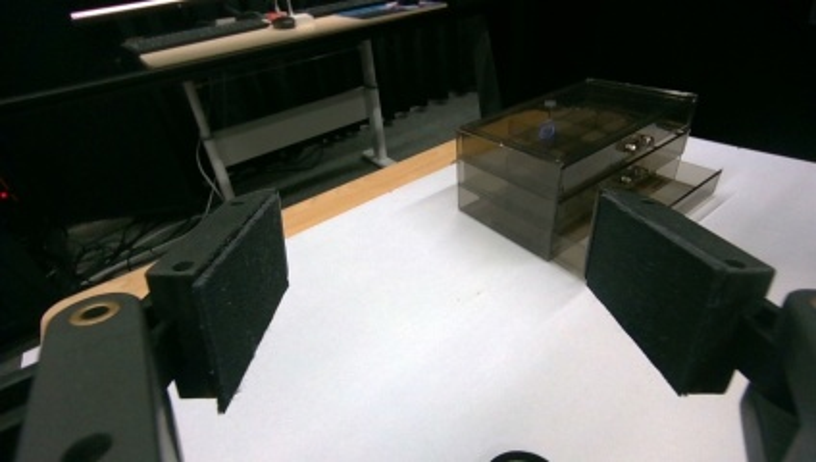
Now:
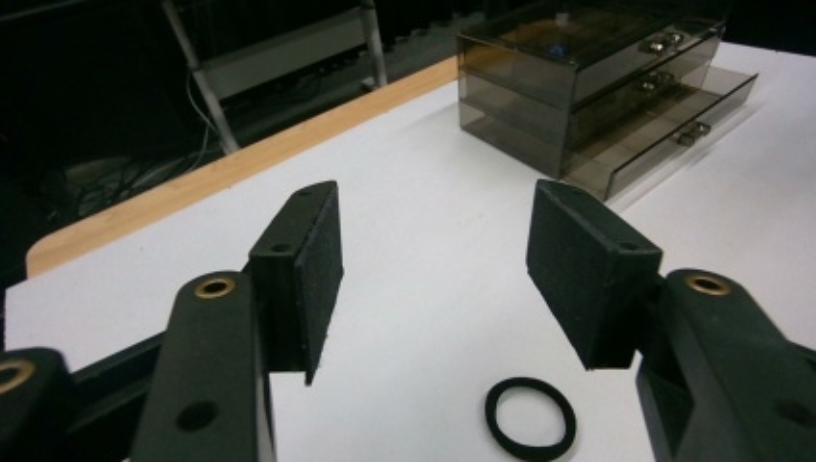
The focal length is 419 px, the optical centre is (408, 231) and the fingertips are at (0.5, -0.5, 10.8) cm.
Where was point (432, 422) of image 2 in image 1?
out of view
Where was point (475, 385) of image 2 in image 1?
[472, 457]
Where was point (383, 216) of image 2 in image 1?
[387, 290]
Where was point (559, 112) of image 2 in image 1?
[547, 202]
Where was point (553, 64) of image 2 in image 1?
[541, 160]
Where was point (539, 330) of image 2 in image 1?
[537, 406]
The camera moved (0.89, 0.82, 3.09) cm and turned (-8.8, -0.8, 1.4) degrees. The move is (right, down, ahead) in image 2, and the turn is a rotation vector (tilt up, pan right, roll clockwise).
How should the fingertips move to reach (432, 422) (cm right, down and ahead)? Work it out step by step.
In image 1: out of view, so can't triangulate
Depth by eye ≈ 23.2 cm
Right of the camera = (x − centre x) × depth / focal length = (432 − 408) × 23.2 / 419 = 1.3 cm
Down from the camera = (y − centre y) × depth / focal length = (422 − 231) × 23.2 / 419 = 10.6 cm
From the fingertips = (right, down, depth) − fingertips = (1.3, 10.6, 23.2) − (0.5, -0.5, 10.8) = (0.8, 11.1, 12.4) cm
Between the fingers? no
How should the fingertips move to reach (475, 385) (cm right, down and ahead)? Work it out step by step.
In image 1: (472, 457)
Lens distortion: small
Corrected for the turn = (472, 457) rotated by (8.8, 0.8, -1.4) degrees = (478, 379)
Parallax in y = 379 − 385 = -6 px, too small to triangulate
Depth by eye ≈ 24.4 cm
Right of the camera = (x − centre x) × depth / focal length = (475 − 408) × 24.4 / 419 = 3.9 cm
Down from the camera = (y − centre y) × depth / focal length = (385 − 231) × 24.4 / 419 = 9.0 cm
From the fingertips = (right, down, depth) − fingertips = (3.9, 9.0, 24.4) − (0.5, -0.5, 10.8) = (3.4, 9.5, 13.6) cm
Between the fingers? no
